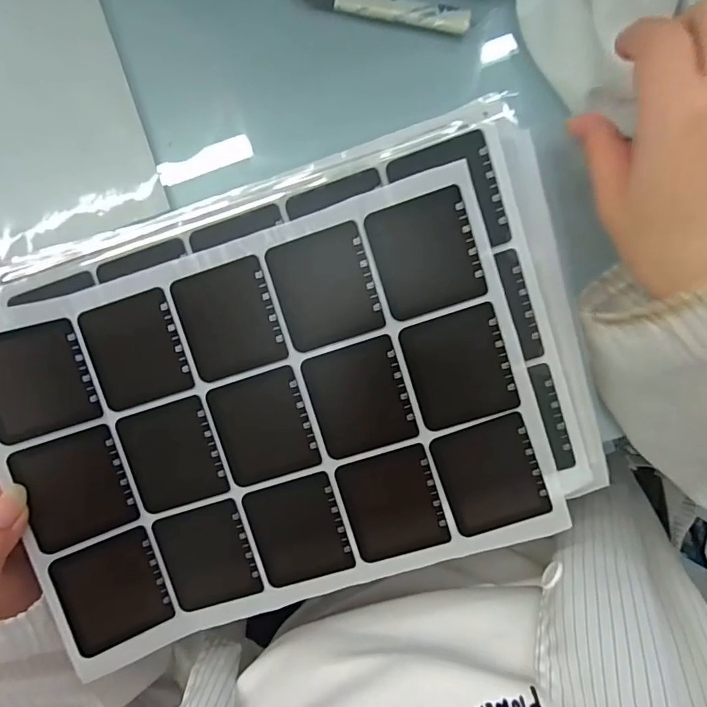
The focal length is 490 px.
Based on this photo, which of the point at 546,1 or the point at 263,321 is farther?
the point at 546,1

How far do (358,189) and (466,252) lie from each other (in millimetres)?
63

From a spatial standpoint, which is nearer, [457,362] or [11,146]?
[457,362]

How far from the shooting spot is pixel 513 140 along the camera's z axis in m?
0.253

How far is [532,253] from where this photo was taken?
0.829 feet

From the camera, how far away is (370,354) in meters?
0.253

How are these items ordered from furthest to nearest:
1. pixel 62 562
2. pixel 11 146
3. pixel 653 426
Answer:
pixel 11 146, pixel 653 426, pixel 62 562

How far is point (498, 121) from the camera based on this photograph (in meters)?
0.251

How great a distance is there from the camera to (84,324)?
9.99 inches

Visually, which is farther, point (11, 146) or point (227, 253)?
point (11, 146)

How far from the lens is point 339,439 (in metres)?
0.254

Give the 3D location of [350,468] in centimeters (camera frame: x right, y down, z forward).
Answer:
(-0.2, 6.1, 25.5)

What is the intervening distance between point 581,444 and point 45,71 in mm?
512

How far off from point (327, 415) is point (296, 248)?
3.42 inches

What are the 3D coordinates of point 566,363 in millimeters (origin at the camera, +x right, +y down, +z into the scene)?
(107, 6, 254)

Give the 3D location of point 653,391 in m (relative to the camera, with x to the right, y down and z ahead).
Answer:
(0.148, 0.020, 0.250)

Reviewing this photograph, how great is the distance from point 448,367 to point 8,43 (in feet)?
1.409

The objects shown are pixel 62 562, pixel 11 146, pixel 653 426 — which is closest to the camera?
pixel 62 562

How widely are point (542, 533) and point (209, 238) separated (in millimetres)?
230

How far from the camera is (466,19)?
290 millimetres

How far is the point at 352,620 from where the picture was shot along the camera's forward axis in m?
0.298

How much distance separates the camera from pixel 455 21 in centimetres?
29.1

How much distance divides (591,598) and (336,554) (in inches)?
5.12
